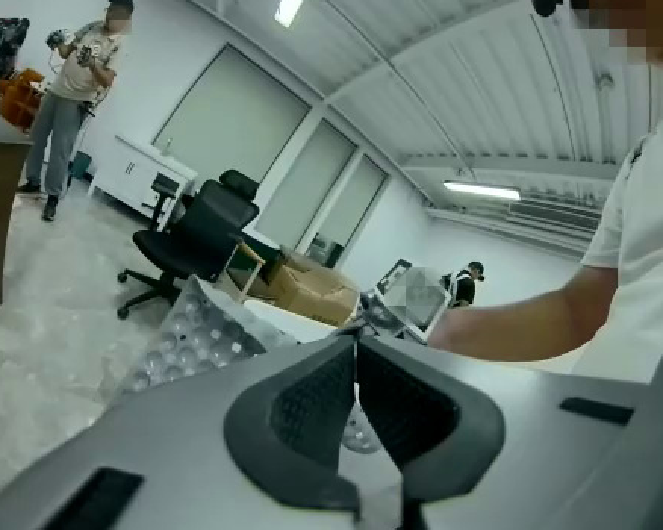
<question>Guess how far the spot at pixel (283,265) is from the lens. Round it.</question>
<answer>261 centimeters, roughly.</answer>
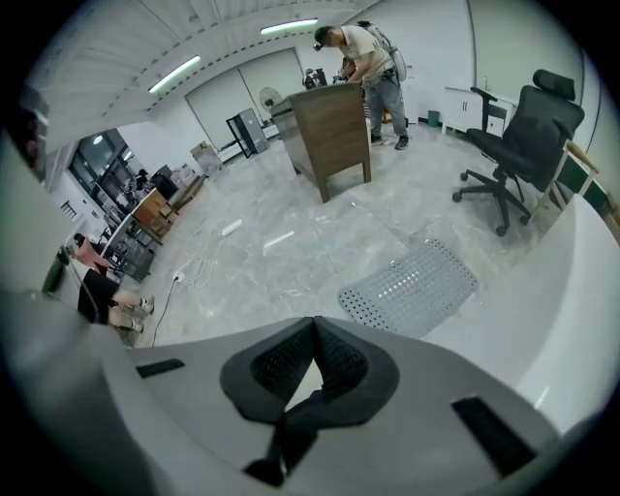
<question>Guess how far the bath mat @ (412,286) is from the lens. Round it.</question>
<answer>58 centimeters, roughly.</answer>
